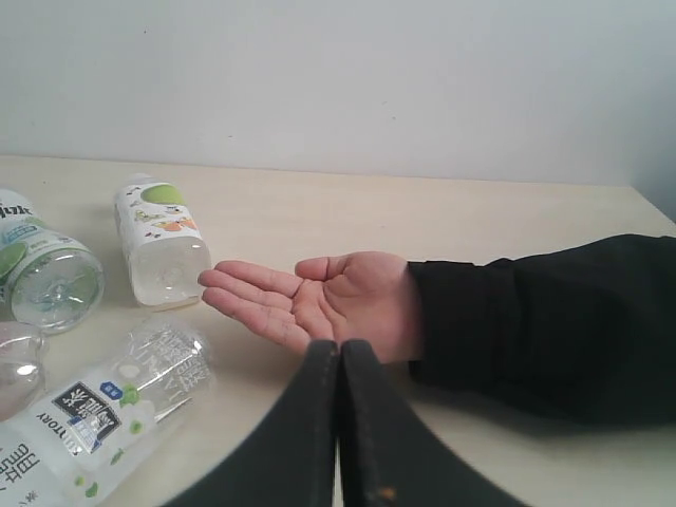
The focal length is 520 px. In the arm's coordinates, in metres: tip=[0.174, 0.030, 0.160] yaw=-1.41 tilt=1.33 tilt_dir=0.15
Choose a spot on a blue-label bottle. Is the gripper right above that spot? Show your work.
Blue-label bottle: at (96, 417)
Going straight down, the gripper lands: below the image
Error right in the image ≈ -0.114 m
Error up in the image ≈ 0.088 m
Image right, in the arm's axes = (cos(yaw), sin(yaw)) = (cos(-1.41), sin(-1.41)) = (0.160, -0.987)
Image up, in the arm's axes = (-sin(yaw), cos(yaw)) = (0.987, 0.160)
Move = error right × image right + error up × image up = -0.114 × (0.160, -0.987) + 0.088 × (0.987, 0.160) = (0.069, 0.127) m
Goal = tip + move = (0.174, 0.030) + (0.069, 0.127) = (0.243, 0.157) m
Distance to move = √(0.069² + 0.127²) = 0.145 m
Lined up (within 0.02 m)? 0.145 ≥ 0.02, so no
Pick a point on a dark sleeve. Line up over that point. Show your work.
Dark sleeve: at (528, 317)
Going straight down, the gripper lands: below the image
Error right in the image ≈ 0.122 m
Error up in the image ≈ 0.148 m
Image right, in the arm's axes = (cos(yaw), sin(yaw)) = (cos(-1.41), sin(-1.41)) = (0.160, -0.987)
Image up, in the arm's axes = (-sin(yaw), cos(yaw)) = (0.987, 0.160)
Move = error right × image right + error up × image up = 0.122 × (0.160, -0.987) + 0.148 × (0.987, 0.160) = (0.166, -0.097) m
Goal = tip + move = (0.174, 0.030) + (0.166, -0.097) = (0.340, -0.067) m
Distance to move = √(0.166² + (-0.097)²) = 0.192 m
Already lined up (within 0.02 m)? 0.192 ≥ 0.02, so no
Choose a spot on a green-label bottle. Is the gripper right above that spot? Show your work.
Green-label bottle: at (48, 280)
Going straight down, the gripper lands: below the image
Error right in the image ≈ -0.199 m
Error up in the image ≈ 0.216 m
Image right, in the arm's axes = (cos(yaw), sin(yaw)) = (cos(-1.41), sin(-1.41)) = (0.160, -0.987)
Image up, in the arm's axes = (-sin(yaw), cos(yaw)) = (0.987, 0.160)
Move = error right × image right + error up × image up = -0.199 × (0.160, -0.987) + 0.216 × (0.987, 0.160) = (0.181, 0.231) m
Goal = tip + move = (0.174, 0.030) + (0.181, 0.231) = (0.355, 0.261) m
Distance to move = √(0.181² + 0.231²) = 0.293 m
Lined up (within 0.02 m)? 0.293 ≥ 0.02, so no
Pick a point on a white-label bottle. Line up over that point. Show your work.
White-label bottle: at (158, 238)
Going straight down, the gripper lands: below the image
Error right in the image ≈ -0.130 m
Error up in the image ≈ 0.258 m
Image right, in the arm's axes = (cos(yaw), sin(yaw)) = (cos(-1.41), sin(-1.41)) = (0.160, -0.987)
Image up, in the arm's axes = (-sin(yaw), cos(yaw)) = (0.987, 0.160)
Move = error right × image right + error up × image up = -0.130 × (0.160, -0.987) + 0.258 × (0.987, 0.160) = (0.234, 0.170) m
Goal = tip + move = (0.174, 0.030) + (0.234, 0.170) = (0.408, 0.200) m
Distance to move = √(0.234² + 0.170²) = 0.289 m
Already lined up (within 0.02 m)? 0.289 ≥ 0.02, so no
